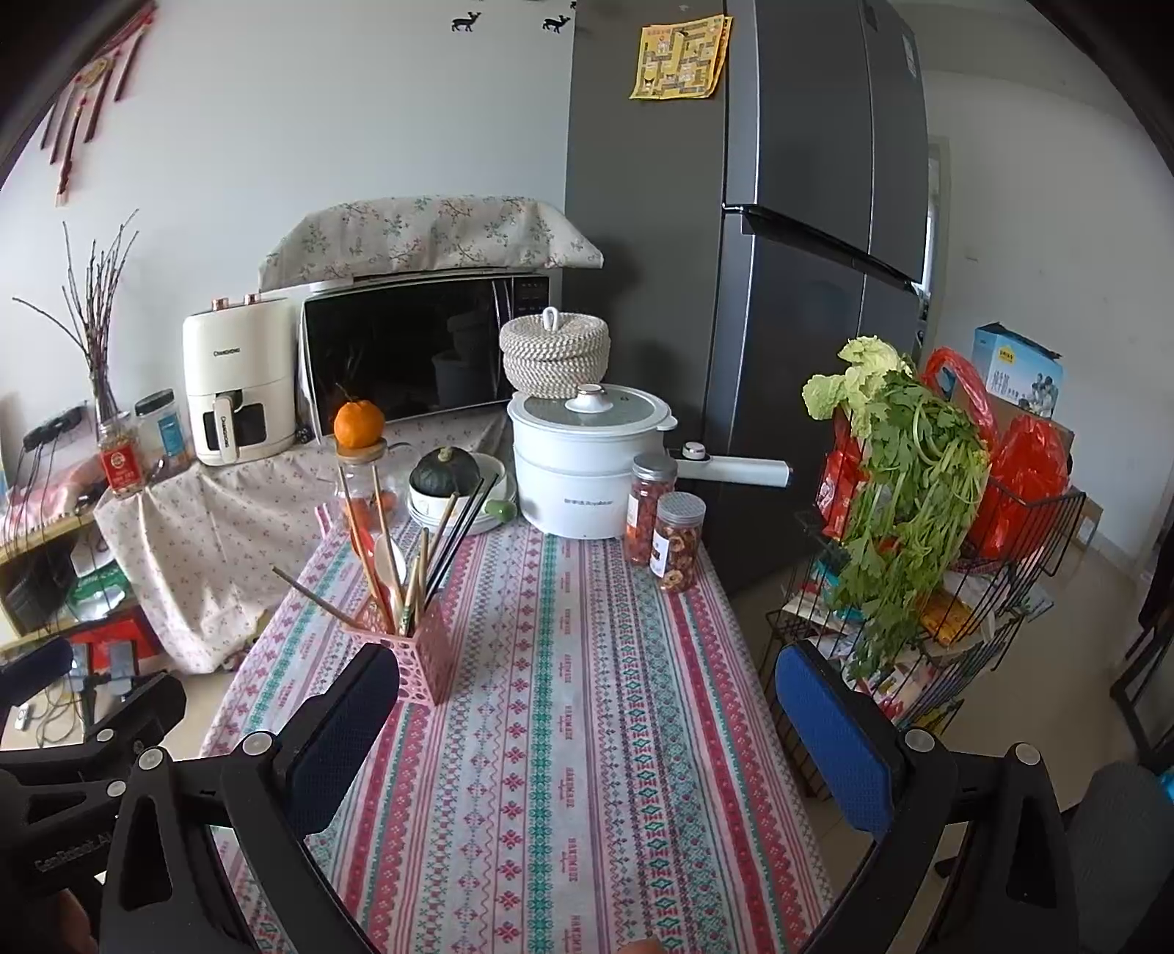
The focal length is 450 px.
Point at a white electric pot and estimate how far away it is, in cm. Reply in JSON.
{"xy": [577, 448], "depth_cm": 56.5}
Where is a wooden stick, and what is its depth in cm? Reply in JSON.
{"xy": [385, 610], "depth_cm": 40.2}
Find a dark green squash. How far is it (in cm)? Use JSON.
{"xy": [446, 472], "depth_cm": 62.6}
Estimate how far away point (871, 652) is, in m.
0.364
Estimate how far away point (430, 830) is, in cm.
28.9
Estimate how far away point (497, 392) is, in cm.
82.5
